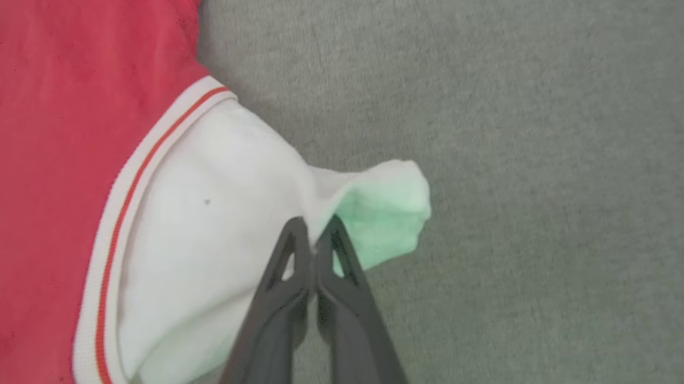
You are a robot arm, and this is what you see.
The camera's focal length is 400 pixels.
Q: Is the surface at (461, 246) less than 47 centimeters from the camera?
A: Yes
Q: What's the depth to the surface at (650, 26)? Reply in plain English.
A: Roughly 20.0 centimeters from the viewpoint.
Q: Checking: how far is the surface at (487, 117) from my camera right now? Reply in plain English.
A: It's about 19.6 centimeters away.
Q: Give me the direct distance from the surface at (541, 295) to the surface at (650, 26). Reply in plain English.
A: My estimate is 14.4 centimeters.
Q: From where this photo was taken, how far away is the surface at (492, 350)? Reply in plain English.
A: It's about 18.9 centimeters away.
